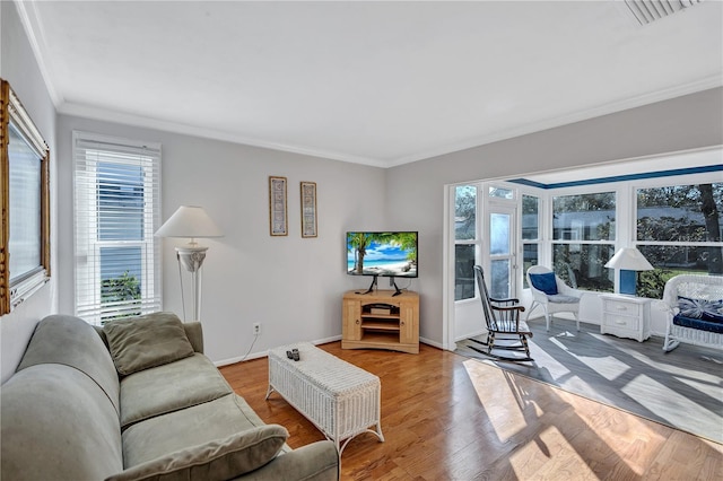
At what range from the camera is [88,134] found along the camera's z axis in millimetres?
2781

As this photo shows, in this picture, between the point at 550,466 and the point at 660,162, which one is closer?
the point at 550,466

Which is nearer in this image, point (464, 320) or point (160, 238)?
point (160, 238)

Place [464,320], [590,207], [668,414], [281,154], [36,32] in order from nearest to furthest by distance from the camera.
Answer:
[36,32] → [668,414] → [281,154] → [464,320] → [590,207]

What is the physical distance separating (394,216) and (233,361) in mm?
2698

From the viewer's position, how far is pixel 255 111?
2844 mm

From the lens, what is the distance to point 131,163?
9.82ft

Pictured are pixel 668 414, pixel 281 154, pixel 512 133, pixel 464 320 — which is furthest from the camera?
pixel 464 320

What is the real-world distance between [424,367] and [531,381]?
3.28ft

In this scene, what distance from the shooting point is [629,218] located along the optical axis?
500 centimetres

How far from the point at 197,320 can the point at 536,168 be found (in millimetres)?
3414

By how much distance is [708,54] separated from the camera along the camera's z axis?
1.96m

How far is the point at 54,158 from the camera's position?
2.56 metres

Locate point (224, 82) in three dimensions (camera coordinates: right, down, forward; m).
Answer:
(-0.94, -1.08, 2.32)

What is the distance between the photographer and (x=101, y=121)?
9.39 ft

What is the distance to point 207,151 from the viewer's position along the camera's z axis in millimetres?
3375

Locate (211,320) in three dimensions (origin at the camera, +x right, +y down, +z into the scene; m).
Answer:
(-1.50, 0.80, 3.39)

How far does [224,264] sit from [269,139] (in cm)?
142

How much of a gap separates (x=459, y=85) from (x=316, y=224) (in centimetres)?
236

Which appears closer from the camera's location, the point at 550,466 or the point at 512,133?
the point at 550,466

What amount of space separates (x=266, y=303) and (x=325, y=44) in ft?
8.99

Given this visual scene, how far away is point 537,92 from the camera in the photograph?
2463mm

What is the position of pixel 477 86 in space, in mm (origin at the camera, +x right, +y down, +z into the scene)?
(814, -1084, 2375)
